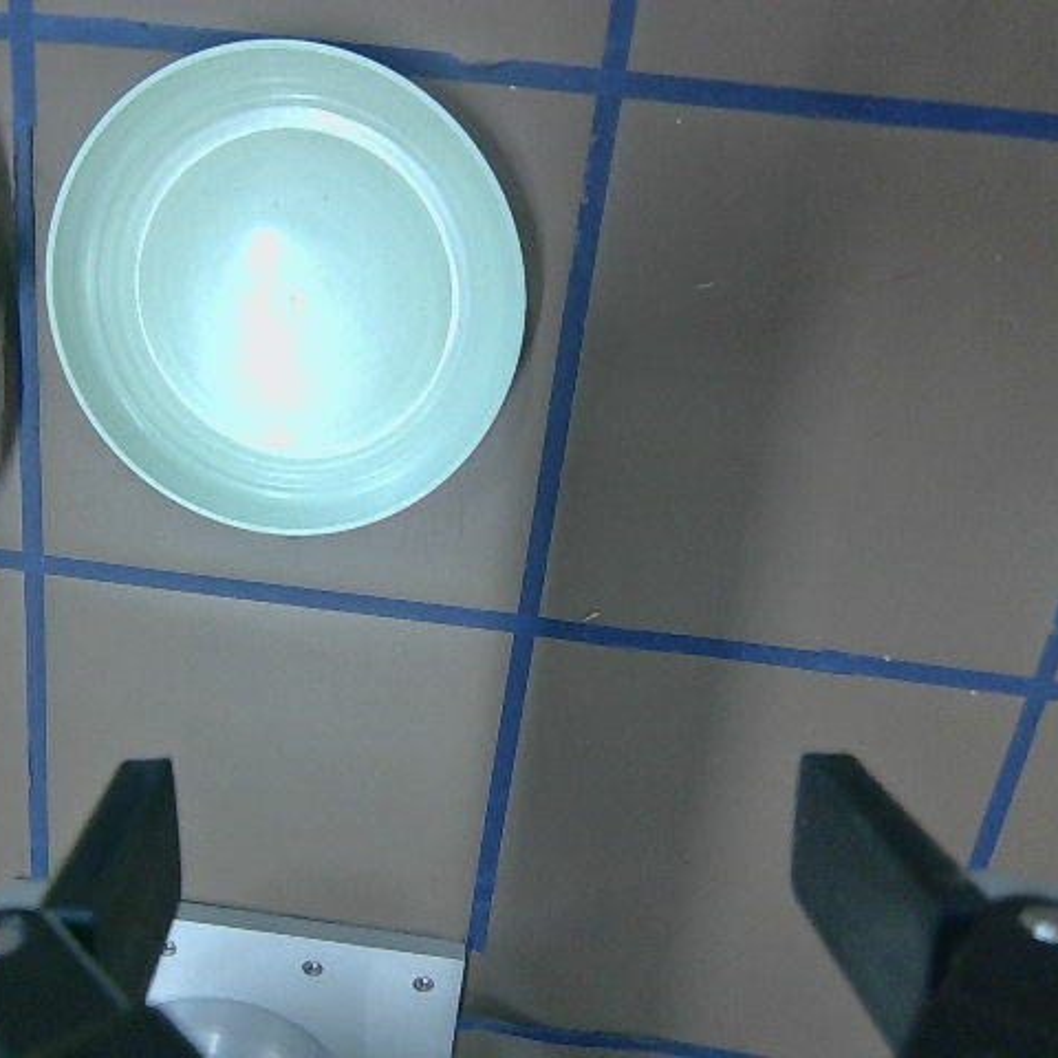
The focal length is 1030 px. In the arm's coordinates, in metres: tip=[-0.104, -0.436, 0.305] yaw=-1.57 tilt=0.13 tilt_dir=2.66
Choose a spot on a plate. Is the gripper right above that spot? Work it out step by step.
Plate: pixel (287, 265)
Where the gripper would land: (494, 402)
Error right in the image ≈ -0.086 m
Error up in the image ≈ 0.054 m
Image right, in the arm's axes = (cos(yaw), sin(yaw)) = (cos(-1.57), sin(-1.57)) = (0.001, -1.000)
Image up, in the arm's axes = (-sin(yaw), cos(yaw)) = (1.000, 0.001)
Move = error right * image right + error up * image up = -0.086 * (0.001, -1.000) + 0.054 * (1.000, 0.001) = (0.054, 0.086) m
Goal = tip + move = (-0.104, -0.436) + (0.054, 0.086) = (-0.050, -0.350) m
Length of the move = sqrt(0.054^2 + 0.086^2) = 0.102 m
Lined up (within 0.02 m)? 0.102 >= 0.02, so no
